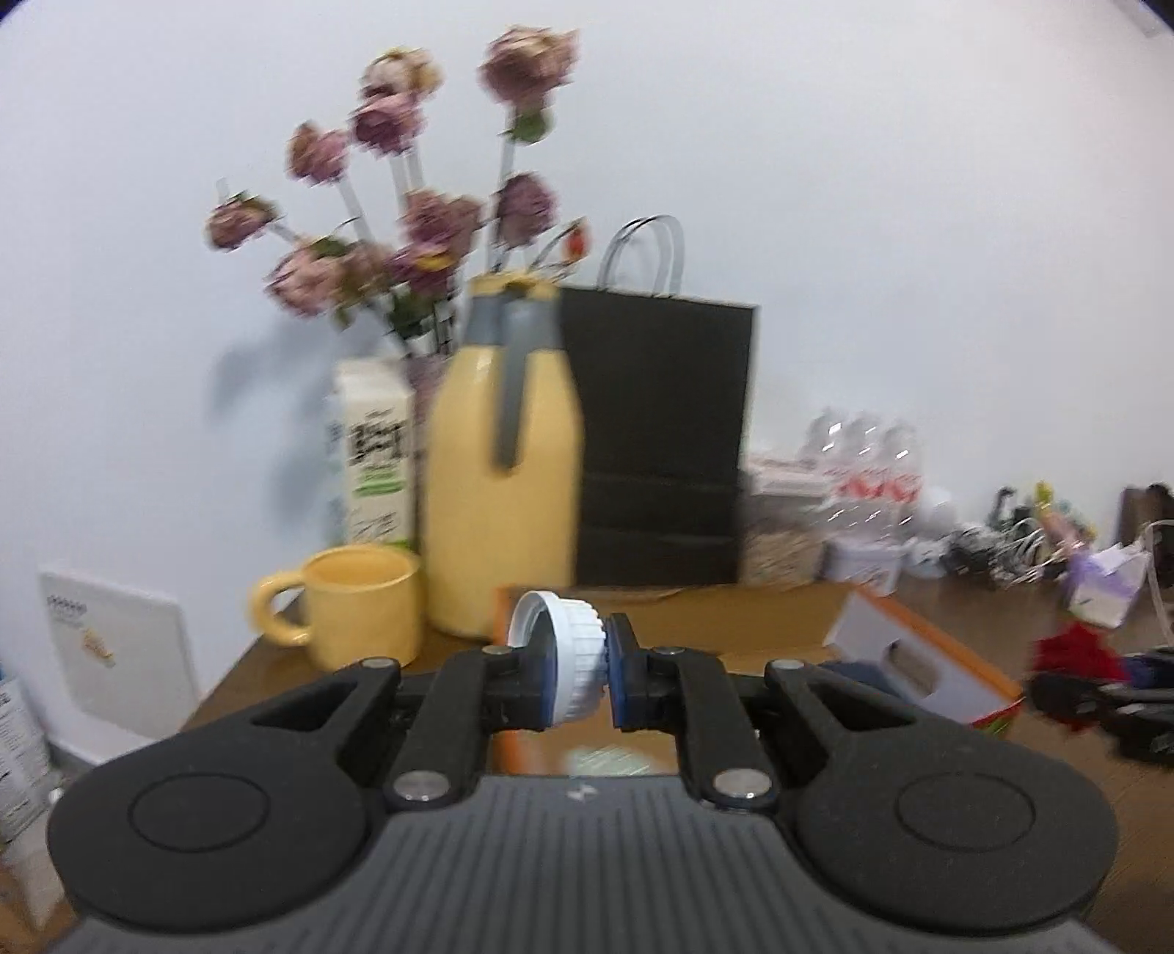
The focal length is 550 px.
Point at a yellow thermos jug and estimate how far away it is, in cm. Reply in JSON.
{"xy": [507, 419], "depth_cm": 39.2}
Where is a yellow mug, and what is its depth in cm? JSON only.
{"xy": [360, 591], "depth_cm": 36.7}
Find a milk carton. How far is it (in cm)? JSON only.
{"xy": [368, 439], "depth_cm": 50.1}
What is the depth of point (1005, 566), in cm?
68.2
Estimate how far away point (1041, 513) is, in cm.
70.9
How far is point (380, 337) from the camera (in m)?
0.646
